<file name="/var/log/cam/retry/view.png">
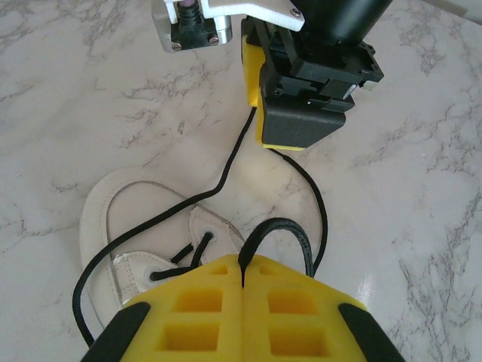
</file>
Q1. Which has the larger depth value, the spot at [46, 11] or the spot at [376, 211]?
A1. The spot at [46, 11].

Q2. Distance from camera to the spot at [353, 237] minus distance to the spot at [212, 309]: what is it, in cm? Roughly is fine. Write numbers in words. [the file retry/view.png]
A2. Sixteen centimetres.

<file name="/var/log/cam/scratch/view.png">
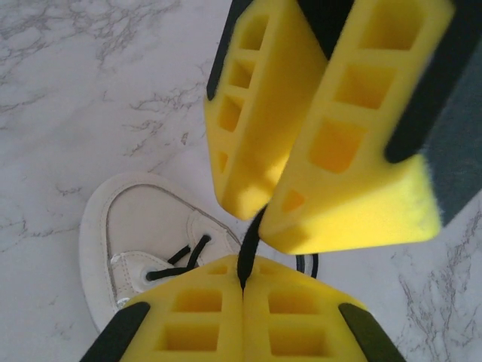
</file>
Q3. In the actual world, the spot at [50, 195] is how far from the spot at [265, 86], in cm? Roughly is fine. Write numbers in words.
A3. Twenty-one centimetres.

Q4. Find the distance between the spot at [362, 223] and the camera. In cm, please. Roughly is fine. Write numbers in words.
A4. Six centimetres.

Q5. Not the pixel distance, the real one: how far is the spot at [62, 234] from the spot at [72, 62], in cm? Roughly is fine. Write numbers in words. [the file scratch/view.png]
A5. Nineteen centimetres.

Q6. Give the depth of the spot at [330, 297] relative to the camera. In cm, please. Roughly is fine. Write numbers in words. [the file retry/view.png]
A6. Seven centimetres.

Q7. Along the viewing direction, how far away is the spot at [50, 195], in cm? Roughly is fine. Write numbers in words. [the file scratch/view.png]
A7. Twenty-two centimetres.

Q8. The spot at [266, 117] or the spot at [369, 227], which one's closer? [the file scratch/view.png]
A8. The spot at [369, 227].

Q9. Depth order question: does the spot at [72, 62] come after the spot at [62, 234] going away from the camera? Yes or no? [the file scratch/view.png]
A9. Yes.

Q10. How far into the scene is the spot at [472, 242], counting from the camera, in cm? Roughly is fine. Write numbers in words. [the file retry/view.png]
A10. Twenty-five centimetres.

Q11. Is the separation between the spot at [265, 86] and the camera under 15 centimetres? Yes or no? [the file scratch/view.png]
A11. Yes.

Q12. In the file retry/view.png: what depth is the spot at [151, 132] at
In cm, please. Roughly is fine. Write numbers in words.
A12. Twenty-five centimetres.

